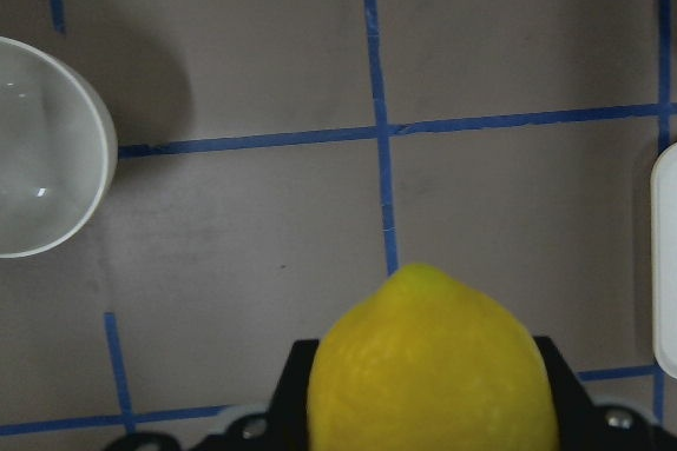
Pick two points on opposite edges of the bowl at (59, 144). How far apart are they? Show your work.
Actual span: about 13.1 cm
Edge pixels: (58, 60), (58, 244)
Span in the image = 244 - 60 = 184 px
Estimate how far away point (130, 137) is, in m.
0.447
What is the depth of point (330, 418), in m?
0.113
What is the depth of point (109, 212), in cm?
45.7
